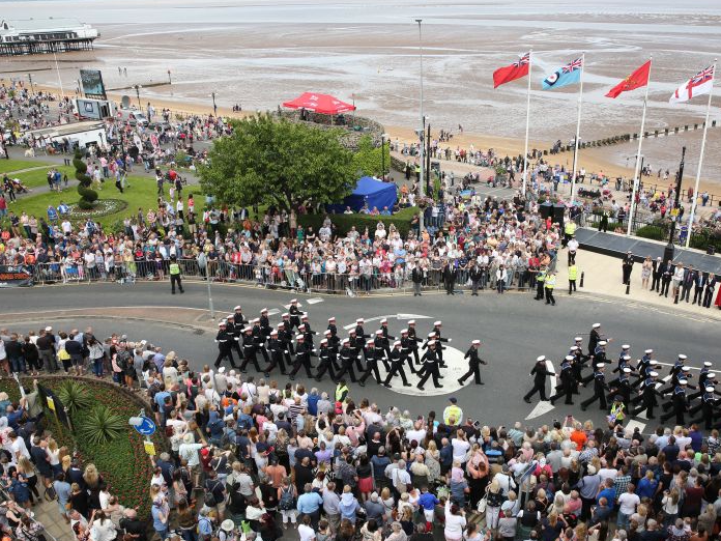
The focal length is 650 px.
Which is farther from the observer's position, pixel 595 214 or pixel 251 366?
pixel 595 214

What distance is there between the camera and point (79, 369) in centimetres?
1918

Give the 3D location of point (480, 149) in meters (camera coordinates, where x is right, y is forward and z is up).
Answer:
(10.38, 55.81, 10.44)

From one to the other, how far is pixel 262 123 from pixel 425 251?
11.8 m

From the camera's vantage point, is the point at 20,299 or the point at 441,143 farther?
the point at 441,143

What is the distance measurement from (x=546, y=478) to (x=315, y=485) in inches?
166

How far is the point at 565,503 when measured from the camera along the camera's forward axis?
35.5 feet

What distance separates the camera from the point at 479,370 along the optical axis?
18311 mm

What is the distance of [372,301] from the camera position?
24186 mm

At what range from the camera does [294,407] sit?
47.6 feet

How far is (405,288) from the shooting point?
25116 mm

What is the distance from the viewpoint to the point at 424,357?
1793cm

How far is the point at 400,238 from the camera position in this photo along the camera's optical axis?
28.4 meters

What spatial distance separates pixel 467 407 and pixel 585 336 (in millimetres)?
5934

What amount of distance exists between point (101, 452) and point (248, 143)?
60.9 ft

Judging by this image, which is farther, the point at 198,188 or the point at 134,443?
the point at 198,188

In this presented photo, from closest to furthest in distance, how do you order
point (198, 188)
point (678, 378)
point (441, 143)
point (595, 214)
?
point (678, 378) → point (595, 214) → point (198, 188) → point (441, 143)

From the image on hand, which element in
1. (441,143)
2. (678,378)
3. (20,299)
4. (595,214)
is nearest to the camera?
(678,378)

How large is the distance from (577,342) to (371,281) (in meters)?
9.90

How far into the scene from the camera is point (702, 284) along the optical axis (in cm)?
2247

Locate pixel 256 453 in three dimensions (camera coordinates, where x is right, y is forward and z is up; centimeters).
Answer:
(-205, 1294, -362)

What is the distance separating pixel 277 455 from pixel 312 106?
3057cm

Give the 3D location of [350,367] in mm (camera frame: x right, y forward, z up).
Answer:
(-265, 18504, -2764)
